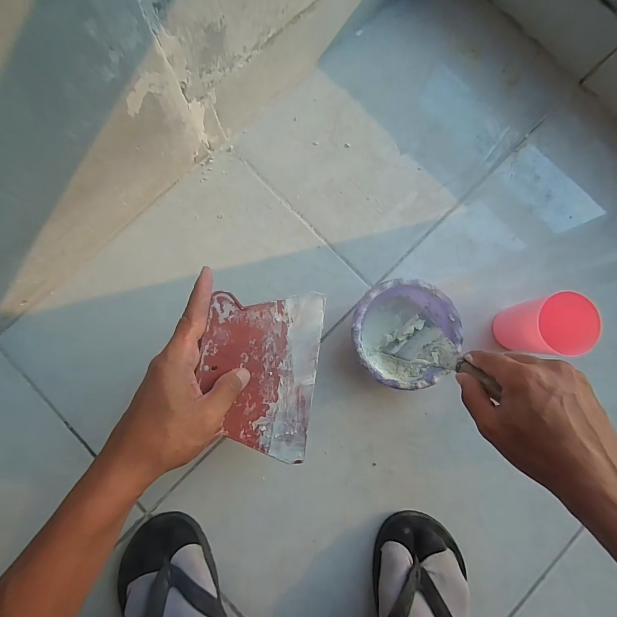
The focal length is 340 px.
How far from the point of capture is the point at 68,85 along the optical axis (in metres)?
0.265

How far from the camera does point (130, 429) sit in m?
0.244

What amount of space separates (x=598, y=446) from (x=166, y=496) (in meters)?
0.441

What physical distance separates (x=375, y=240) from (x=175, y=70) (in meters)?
0.293

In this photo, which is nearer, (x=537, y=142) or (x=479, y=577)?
(x=479, y=577)

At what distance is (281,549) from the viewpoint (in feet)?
1.372

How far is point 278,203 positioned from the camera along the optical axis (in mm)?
465

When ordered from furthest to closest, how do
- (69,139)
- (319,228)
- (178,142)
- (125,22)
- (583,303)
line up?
(319,228) → (178,142) → (583,303) → (69,139) → (125,22)

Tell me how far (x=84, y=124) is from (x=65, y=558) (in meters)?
0.339

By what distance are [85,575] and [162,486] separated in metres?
0.200

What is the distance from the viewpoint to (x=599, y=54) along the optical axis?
45.3 centimetres

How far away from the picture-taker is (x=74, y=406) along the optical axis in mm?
430

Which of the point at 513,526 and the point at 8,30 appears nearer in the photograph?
the point at 8,30

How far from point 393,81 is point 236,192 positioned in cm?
28.7

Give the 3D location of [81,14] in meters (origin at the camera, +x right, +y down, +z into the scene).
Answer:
(-0.159, -0.206, 0.235)

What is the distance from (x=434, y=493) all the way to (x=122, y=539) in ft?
1.283

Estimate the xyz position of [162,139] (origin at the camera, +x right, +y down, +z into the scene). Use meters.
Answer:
(-0.165, -0.191, 0.378)

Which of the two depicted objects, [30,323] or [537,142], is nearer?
[30,323]

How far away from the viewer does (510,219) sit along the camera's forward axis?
470mm

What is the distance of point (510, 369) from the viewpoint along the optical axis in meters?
0.263

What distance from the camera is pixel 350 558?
412mm

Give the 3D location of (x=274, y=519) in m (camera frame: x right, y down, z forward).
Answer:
(-0.043, 0.267, 0.423)

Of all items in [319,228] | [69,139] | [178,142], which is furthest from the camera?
[319,228]
